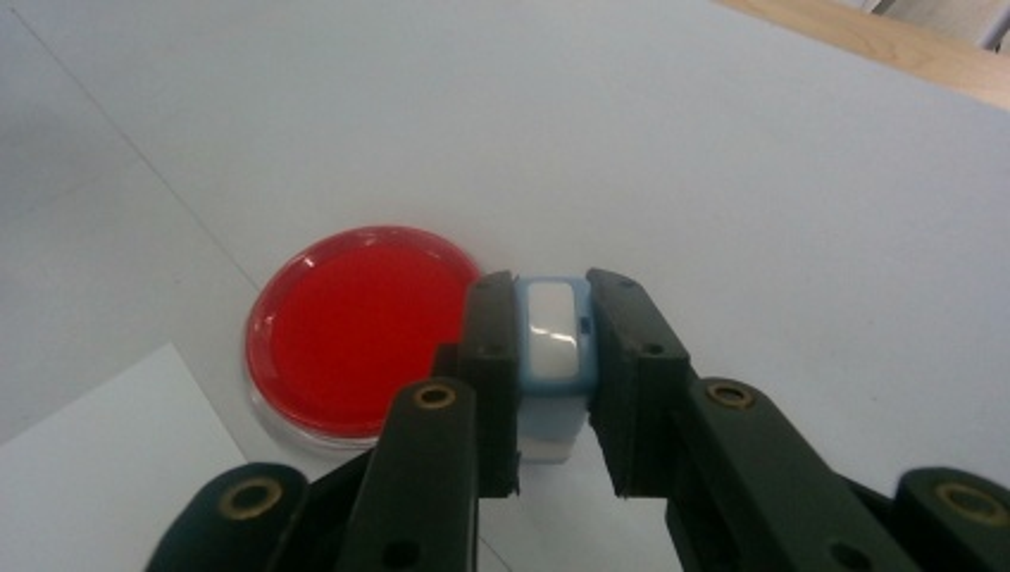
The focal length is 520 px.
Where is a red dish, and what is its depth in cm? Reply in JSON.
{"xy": [356, 315], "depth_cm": 16.4}
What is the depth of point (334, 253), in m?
0.178
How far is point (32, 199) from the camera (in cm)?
21.6
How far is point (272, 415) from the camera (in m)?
0.158
